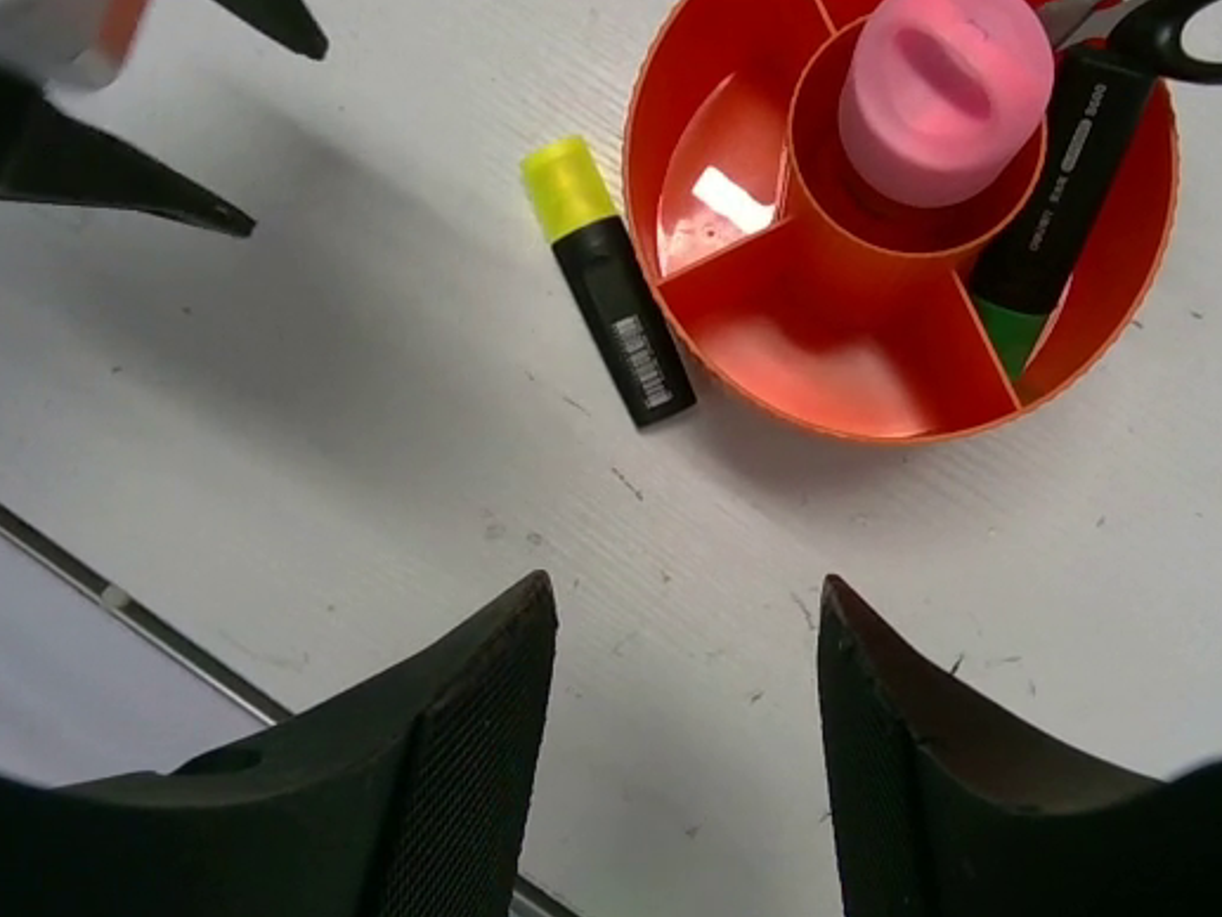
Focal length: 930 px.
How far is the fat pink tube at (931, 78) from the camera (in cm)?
19.0
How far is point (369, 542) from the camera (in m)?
0.349
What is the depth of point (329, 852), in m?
0.065
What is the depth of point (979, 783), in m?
0.069
